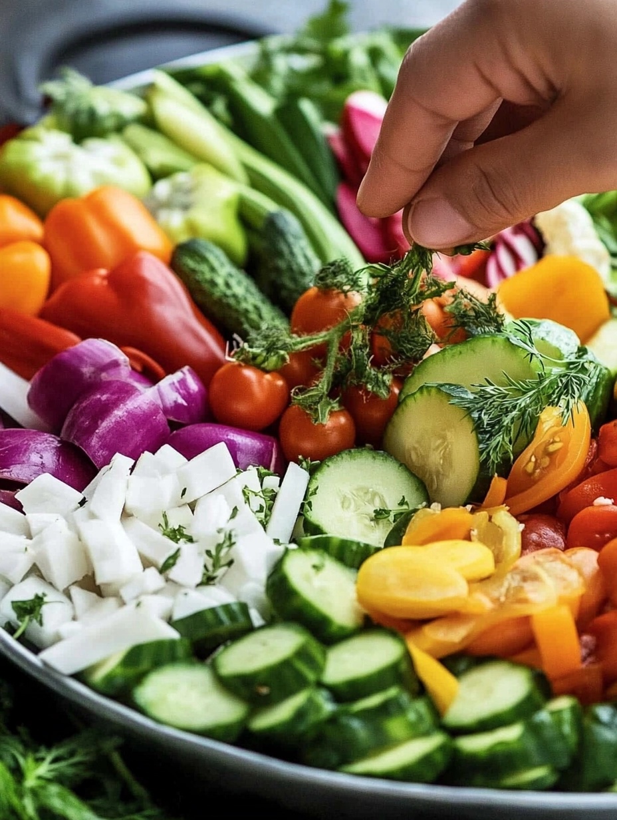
range to the fresh herb bunch at [367, 319]: 41.0 cm
depth at point [199, 82]: 62.1 cm
estimated depth of the red bell pepper at [140, 313]: 46.8 cm
point [324, 614] camera range: 33.6 cm
the red bell pepper at [140, 313] / the fresh herb bunch at [367, 319] distance: 9.7 cm
